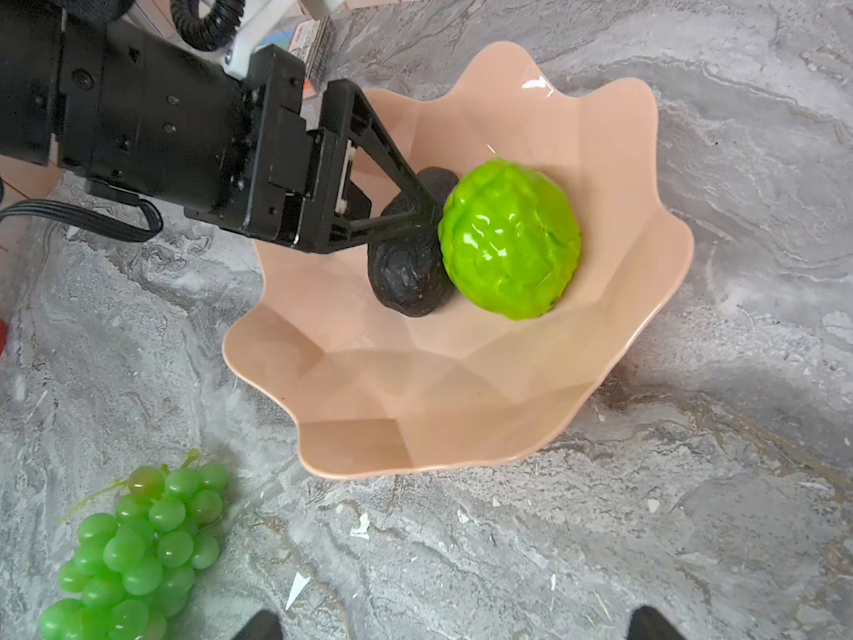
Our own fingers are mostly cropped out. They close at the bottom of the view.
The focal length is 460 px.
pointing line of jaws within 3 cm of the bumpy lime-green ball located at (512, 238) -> no
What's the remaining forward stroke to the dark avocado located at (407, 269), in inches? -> 7.7 in
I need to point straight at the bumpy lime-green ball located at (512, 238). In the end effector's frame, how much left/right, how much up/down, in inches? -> right: 1.0 in, up: 1.6 in
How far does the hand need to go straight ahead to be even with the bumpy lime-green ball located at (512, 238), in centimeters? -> 17.2 cm
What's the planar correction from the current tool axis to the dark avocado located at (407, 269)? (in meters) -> left: 0.030 m, up: 0.020 m
